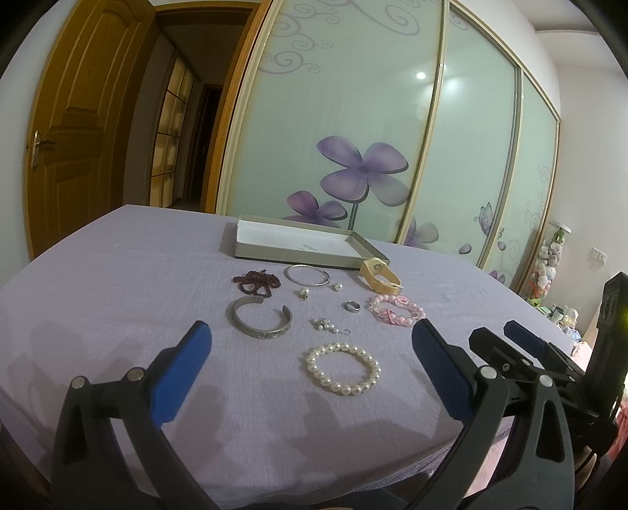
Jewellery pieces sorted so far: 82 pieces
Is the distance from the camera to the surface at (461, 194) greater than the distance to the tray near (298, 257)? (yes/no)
yes
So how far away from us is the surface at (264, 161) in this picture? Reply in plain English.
86.9 cm.
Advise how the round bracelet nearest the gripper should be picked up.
Gently, without pulling its beads
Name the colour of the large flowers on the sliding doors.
Purple
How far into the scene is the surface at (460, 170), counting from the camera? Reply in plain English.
Estimated at 108.0 cm.
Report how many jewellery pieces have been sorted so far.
82 pieces
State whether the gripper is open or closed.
The gripper is open.
